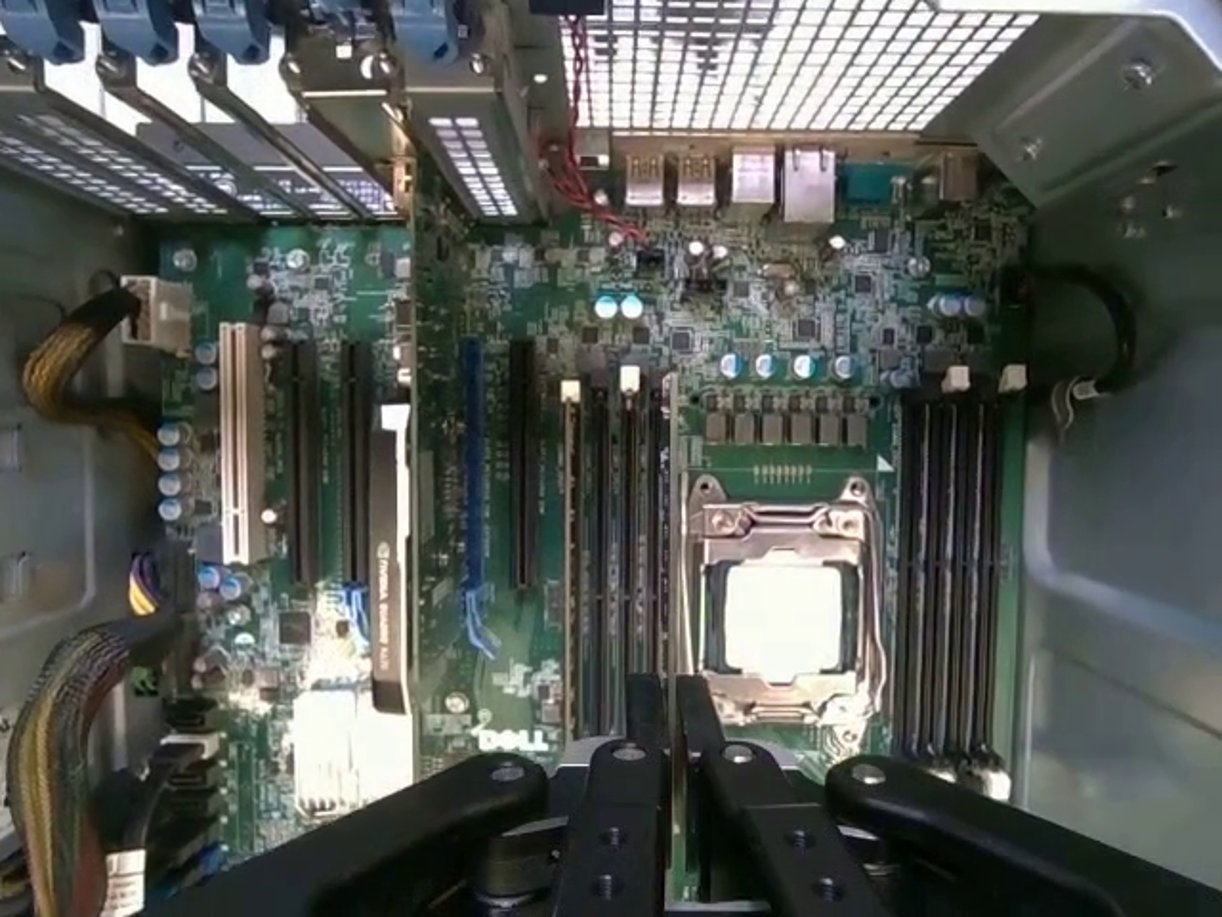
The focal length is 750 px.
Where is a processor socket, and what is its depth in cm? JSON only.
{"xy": [783, 581], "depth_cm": 27.5}
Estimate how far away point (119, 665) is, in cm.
21.0
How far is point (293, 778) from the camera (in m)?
0.28
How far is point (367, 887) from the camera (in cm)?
8.0
